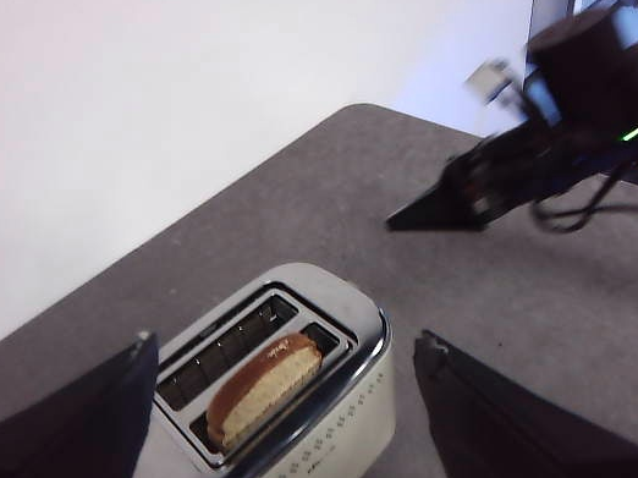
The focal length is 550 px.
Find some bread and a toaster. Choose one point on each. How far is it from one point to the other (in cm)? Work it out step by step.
Bread: pixel (282, 367), depth ≈ 41.8 cm
Toaster: pixel (285, 476), depth ≈ 43.2 cm
Difference in the image plane ≈ 8.7 cm
Depth difference = 43.2 − 41.8 = 1.4 cm
Total distance = √(difference in the image plane² + depth difference²) = √(8.7² + 1.4²) = 8.8 cm
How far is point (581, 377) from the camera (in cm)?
61.3
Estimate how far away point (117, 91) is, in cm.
75.7
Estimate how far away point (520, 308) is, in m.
0.696
